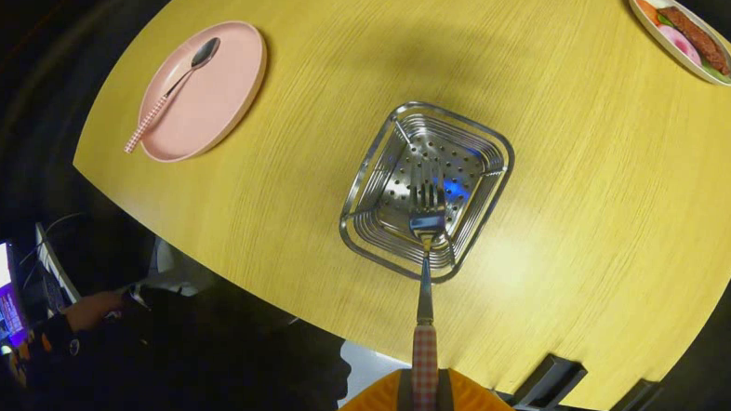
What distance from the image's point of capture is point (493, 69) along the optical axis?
242mm

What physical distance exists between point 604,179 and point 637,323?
0.190 m

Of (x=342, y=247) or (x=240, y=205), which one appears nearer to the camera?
(x=342, y=247)

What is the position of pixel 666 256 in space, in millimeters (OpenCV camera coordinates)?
(309, 44, 198)

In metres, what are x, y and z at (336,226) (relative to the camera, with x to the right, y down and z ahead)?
(-0.028, 0.022, 0.285)

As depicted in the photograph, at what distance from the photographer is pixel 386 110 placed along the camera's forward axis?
0.269 meters

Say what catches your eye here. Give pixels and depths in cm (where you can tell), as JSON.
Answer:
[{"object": "round wooden table", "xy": [590, 189], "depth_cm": 22.3}, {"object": "fork", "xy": [424, 299]}, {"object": "pink plate", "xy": [222, 99], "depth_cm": 31.0}, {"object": "spoon", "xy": [176, 86]}, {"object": "wire cutlery holder", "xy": [383, 231]}]

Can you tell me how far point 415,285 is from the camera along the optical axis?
0.884 ft

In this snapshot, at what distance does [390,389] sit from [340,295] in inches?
7.28

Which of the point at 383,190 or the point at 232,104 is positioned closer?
the point at 383,190

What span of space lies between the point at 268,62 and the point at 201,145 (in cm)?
12.8

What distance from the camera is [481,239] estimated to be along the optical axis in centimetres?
25.1

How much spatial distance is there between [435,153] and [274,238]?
18.2cm

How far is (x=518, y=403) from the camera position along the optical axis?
0.226m

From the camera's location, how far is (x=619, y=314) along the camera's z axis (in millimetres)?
215

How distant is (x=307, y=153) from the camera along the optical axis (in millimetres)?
290

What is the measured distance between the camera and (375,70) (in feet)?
0.889

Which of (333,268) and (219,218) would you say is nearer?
(333,268)
